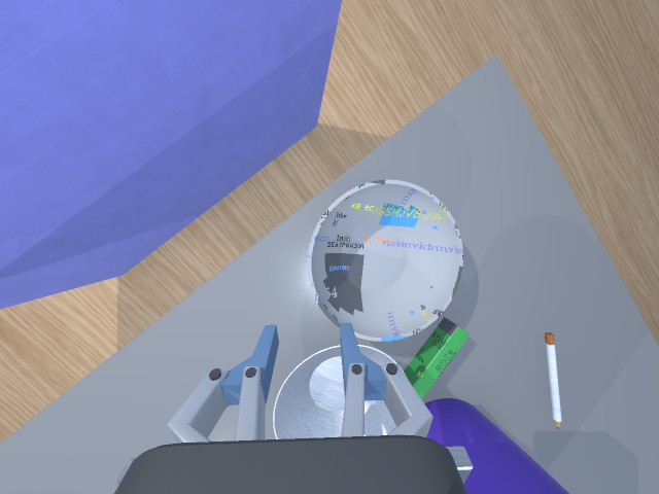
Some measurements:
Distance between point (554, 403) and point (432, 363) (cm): 17.9 centimetres
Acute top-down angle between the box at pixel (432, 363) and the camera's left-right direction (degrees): 52°
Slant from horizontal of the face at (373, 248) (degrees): 0°
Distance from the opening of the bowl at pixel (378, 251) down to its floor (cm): 3.4 centimetres
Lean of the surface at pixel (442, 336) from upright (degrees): 1°
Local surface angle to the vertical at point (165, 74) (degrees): 0°
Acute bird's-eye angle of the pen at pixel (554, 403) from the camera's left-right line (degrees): 79°
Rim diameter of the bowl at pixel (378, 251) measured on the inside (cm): 12.2 centimetres
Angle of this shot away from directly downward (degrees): 9°
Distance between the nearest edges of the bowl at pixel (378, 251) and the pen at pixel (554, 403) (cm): 16.1 centimetres
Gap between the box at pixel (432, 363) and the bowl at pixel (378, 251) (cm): 4.2 centimetres
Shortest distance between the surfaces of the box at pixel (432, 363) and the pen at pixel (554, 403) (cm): 11.0 centimetres
